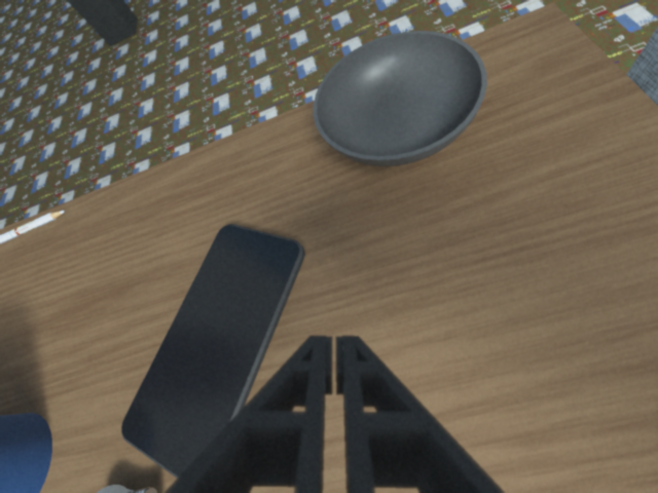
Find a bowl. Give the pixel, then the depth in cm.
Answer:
(400,98), 24.8 cm

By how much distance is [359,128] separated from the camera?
0.25 m

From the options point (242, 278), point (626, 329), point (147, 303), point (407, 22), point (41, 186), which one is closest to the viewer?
point (626, 329)

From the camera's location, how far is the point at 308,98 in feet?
3.86

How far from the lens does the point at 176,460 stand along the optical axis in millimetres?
183

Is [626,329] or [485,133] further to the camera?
[485,133]

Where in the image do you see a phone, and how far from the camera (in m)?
(213,346), 0.205 m

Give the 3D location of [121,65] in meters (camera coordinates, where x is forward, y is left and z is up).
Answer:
(1.694, 1.140, 0.998)

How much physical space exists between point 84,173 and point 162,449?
1639mm

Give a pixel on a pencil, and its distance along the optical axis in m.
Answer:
(29, 226), 0.317 m

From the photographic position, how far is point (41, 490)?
208 mm

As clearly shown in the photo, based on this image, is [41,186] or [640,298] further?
[41,186]

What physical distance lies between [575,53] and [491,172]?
0.12 m

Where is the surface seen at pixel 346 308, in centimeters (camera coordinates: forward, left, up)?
(19.8, -1.2, -4.0)

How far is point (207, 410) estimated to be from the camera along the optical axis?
0.622ft

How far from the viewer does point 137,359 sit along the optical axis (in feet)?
0.74

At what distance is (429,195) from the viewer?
21.3 centimetres

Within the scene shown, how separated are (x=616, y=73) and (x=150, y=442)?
1.277 feet

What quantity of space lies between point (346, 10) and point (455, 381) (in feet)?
5.20

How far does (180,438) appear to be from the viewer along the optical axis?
7.39 inches
